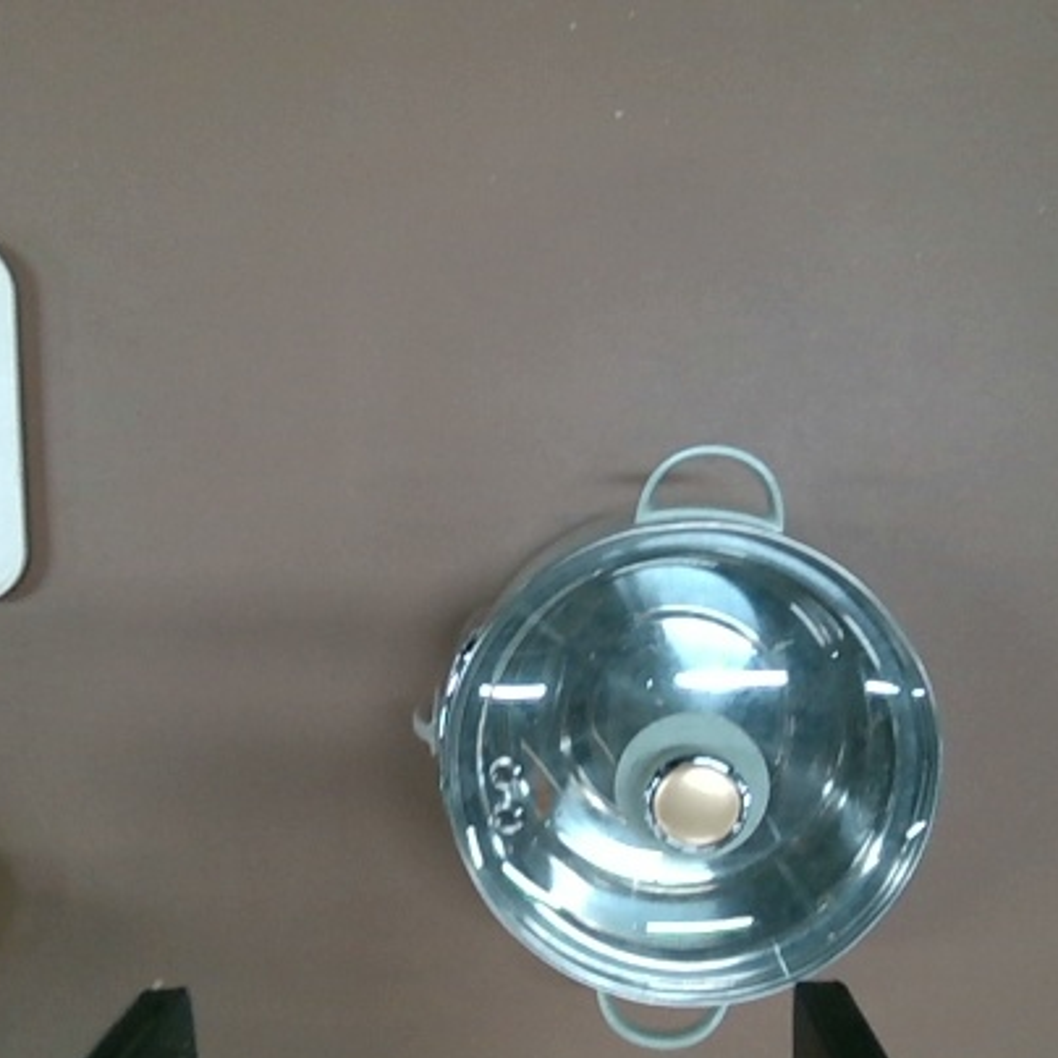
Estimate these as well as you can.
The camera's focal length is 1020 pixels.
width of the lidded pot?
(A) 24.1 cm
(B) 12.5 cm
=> A
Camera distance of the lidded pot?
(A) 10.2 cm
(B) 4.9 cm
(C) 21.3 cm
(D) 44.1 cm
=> D
